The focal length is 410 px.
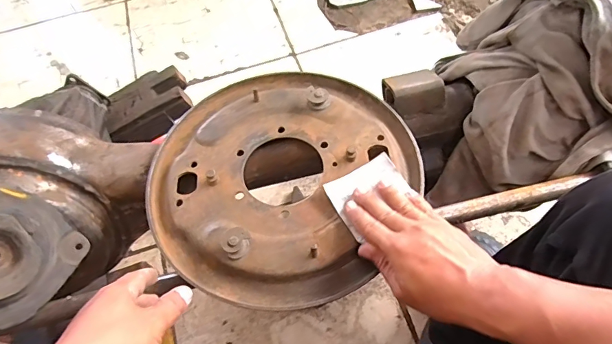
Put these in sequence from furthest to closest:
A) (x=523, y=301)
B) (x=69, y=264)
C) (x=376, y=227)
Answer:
(x=69, y=264)
(x=376, y=227)
(x=523, y=301)

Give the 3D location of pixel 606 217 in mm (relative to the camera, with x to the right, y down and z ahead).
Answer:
(233, 35, 319)

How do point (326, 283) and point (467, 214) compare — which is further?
point (467, 214)

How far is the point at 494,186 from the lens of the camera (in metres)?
0.52

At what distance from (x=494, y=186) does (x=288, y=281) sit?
29.4cm

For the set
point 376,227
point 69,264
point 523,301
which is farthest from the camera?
point 69,264

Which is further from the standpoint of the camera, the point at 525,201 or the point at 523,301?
the point at 525,201

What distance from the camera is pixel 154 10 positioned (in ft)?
3.62

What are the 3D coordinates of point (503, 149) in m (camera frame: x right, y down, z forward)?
(0.230, -0.026, 0.481)

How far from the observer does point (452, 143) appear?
0.54 m

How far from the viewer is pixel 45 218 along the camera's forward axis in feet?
1.37

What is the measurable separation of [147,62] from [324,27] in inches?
17.89

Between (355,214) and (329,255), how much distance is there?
0.159ft

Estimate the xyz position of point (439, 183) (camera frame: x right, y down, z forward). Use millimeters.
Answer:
(183, 16, 567)

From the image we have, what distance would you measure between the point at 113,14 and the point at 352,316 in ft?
3.23

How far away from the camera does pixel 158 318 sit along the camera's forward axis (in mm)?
319

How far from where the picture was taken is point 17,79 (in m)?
1.01

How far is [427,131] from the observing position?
1.730 ft

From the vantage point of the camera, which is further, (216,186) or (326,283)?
(216,186)

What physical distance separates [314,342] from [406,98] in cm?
44.4

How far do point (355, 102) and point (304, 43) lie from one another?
569 mm

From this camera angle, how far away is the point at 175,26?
3.525 ft

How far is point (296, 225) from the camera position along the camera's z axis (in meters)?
0.43
